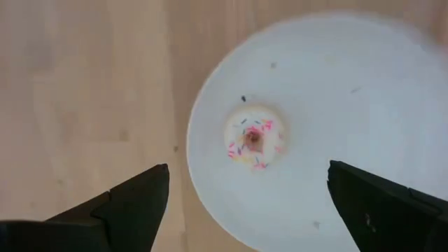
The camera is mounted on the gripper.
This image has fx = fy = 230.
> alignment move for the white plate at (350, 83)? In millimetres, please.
Right: 84 millimeters; up: 29 millimeters
